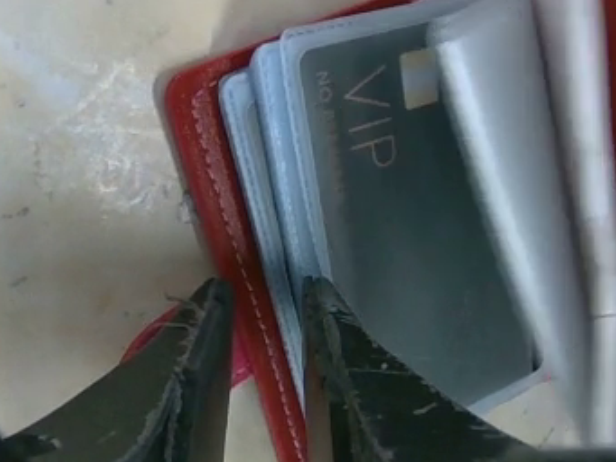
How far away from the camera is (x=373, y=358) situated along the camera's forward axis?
0.103m

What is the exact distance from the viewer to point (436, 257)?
0.166 m

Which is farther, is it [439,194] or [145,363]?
[439,194]

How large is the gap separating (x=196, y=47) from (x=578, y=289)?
8.5 cm

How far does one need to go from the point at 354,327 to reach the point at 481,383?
7.7cm

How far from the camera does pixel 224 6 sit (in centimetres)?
14.2

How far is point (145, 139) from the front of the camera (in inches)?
5.47

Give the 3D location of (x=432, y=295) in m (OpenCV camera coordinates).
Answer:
(0.026, 0.013, 0.168)

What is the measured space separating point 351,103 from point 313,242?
0.027 metres

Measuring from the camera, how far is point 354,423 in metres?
0.083

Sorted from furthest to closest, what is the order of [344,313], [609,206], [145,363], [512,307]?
[512,307]
[609,206]
[344,313]
[145,363]

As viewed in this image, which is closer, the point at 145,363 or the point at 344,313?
the point at 145,363

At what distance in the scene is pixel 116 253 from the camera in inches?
5.53

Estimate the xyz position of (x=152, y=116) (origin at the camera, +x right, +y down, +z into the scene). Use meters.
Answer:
(-0.028, -0.021, 0.139)

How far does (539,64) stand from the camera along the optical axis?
0.144 m

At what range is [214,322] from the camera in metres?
0.123

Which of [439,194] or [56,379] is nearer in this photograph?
[56,379]

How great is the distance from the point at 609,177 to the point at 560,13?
31mm

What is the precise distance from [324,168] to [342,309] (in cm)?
3.2

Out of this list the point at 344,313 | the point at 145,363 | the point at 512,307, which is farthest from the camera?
the point at 512,307

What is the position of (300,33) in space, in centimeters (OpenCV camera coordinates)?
(-0.1, -3.6, 14.1)

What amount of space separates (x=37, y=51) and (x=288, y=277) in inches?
2.43

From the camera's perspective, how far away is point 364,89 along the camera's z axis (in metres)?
0.148
